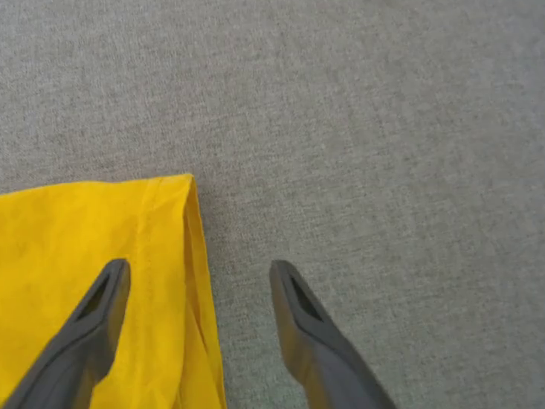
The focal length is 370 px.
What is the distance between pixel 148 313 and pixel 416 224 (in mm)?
111

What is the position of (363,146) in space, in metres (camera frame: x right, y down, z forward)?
(0.038, -0.025, 0.170)

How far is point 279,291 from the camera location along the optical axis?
9.6cm

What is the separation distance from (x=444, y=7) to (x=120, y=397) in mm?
234

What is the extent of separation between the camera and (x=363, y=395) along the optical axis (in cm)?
6.8

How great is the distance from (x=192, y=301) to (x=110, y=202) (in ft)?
0.161

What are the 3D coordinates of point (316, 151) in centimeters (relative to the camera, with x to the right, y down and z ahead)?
(1.8, -2.3, 16.6)

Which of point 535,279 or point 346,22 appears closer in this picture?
point 535,279

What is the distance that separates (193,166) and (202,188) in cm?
1.1

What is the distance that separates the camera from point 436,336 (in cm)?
14.8

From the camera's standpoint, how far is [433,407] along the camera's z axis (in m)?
0.141

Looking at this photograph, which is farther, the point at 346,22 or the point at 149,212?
the point at 346,22

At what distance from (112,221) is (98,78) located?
8.4 centimetres

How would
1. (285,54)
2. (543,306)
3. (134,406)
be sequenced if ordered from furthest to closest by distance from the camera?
1. (285,54)
2. (543,306)
3. (134,406)

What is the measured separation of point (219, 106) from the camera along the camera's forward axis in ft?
0.558

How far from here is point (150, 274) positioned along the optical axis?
12.3 centimetres

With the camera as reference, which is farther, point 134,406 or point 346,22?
point 346,22

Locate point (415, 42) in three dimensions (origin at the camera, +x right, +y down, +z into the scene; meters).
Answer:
(0.068, -0.078, 0.195)

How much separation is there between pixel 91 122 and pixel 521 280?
191mm

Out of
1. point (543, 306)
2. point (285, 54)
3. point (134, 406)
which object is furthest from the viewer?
point (285, 54)

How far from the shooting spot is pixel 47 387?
59 mm

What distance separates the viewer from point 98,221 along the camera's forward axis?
12.9cm

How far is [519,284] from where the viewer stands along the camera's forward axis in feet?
0.517
